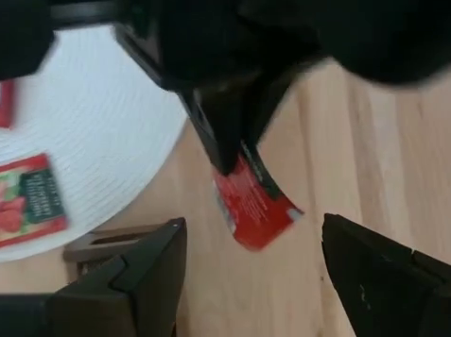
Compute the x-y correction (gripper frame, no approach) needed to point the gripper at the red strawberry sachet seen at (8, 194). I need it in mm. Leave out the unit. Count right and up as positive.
(-187, -48)
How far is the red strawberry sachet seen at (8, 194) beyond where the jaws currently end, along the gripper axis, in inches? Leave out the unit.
5
